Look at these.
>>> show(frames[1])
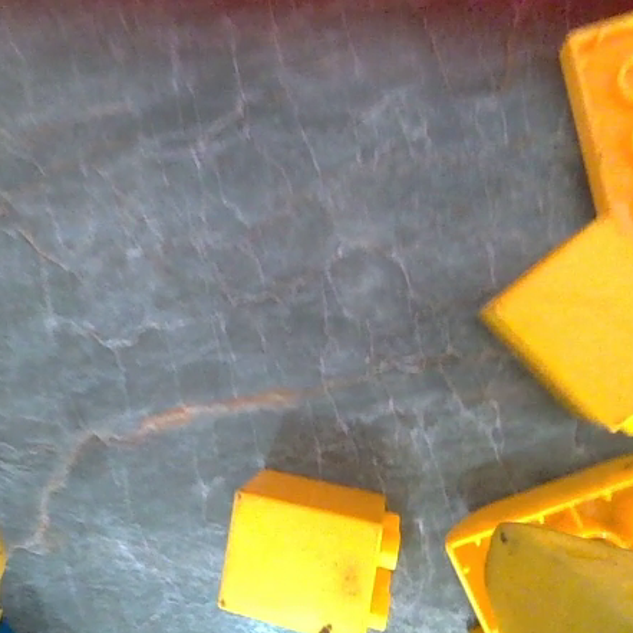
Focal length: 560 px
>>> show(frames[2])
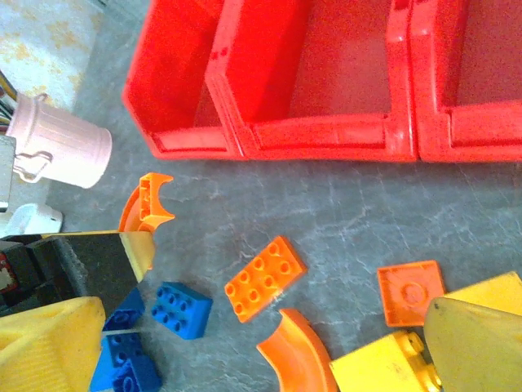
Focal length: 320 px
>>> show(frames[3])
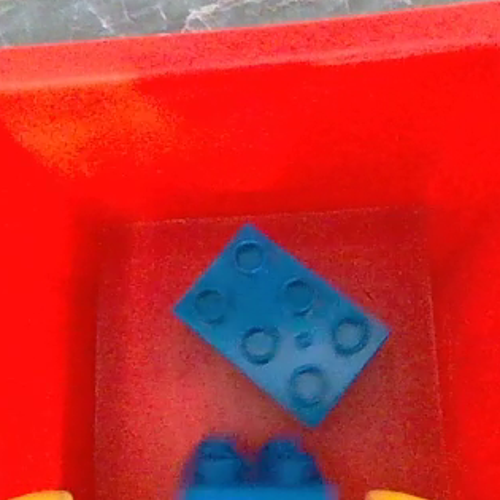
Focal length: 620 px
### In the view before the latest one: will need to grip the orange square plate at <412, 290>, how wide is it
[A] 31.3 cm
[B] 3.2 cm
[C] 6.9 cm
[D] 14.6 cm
B

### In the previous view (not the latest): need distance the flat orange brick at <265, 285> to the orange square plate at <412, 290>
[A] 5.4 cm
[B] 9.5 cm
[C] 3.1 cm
B

